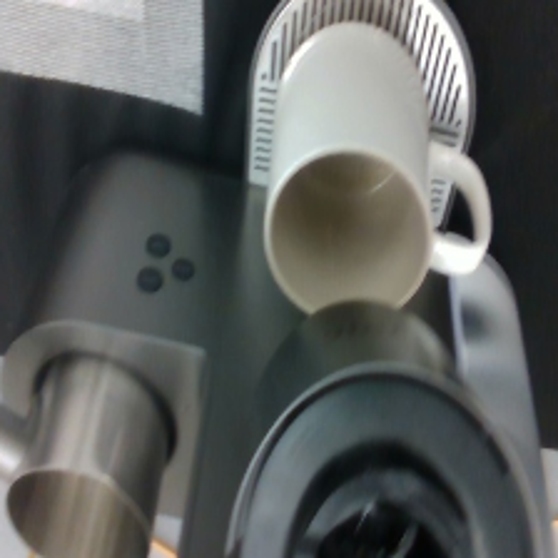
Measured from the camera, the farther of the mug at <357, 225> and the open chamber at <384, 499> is the mug.
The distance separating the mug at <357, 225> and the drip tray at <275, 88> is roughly 8.3 cm.
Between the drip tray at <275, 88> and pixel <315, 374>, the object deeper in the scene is the drip tray at <275, 88>.
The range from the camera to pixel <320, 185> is 42.8 cm.
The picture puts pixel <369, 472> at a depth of 20.2 cm.
